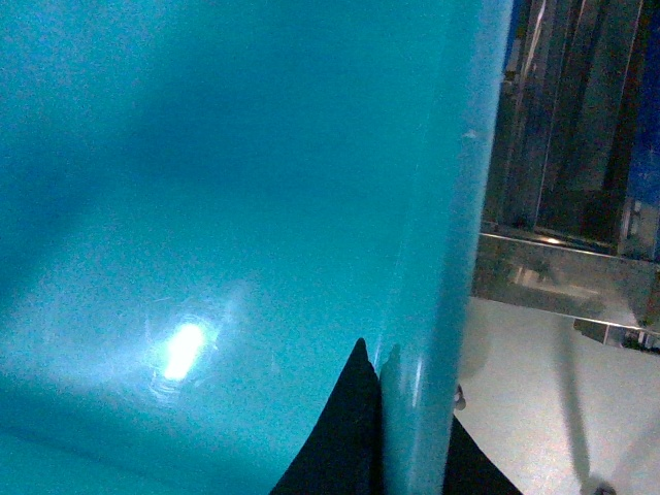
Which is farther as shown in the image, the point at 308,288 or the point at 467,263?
the point at 308,288

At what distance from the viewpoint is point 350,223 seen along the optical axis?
6.22 inches

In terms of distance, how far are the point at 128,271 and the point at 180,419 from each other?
2.45 inches

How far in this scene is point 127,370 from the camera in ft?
0.538

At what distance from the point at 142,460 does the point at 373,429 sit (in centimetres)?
13.2

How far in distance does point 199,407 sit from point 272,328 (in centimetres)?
4.2

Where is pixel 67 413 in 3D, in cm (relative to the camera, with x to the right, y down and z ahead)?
(-11.0, 6.3, 16.9)

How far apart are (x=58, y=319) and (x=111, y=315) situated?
0.027 m

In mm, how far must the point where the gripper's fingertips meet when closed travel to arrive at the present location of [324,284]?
58

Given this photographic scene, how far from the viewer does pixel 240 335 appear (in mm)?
155

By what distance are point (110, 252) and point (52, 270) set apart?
29 millimetres

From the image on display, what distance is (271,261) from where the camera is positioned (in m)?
0.160

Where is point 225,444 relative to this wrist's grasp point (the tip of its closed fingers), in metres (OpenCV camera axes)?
(-0.051, 0.048, 0.056)

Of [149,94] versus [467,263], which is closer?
[467,263]

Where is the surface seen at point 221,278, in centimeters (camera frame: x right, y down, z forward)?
(-4.5, 0.8, 16.1)

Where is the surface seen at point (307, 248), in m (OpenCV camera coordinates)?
(-0.011, -0.004, 0.159)

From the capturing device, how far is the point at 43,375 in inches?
6.79

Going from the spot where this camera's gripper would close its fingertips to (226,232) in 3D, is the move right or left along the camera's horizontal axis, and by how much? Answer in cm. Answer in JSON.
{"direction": "left", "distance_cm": 5.3}

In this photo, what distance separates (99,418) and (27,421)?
33 millimetres

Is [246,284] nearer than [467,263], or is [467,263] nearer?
[467,263]

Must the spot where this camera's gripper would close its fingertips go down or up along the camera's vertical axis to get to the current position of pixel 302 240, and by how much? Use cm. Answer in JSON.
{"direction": "up", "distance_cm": 2.9}

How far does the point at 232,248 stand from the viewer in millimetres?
164

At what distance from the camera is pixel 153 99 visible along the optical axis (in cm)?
17.6

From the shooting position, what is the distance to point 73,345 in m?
0.170

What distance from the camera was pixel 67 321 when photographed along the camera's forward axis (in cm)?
17.2
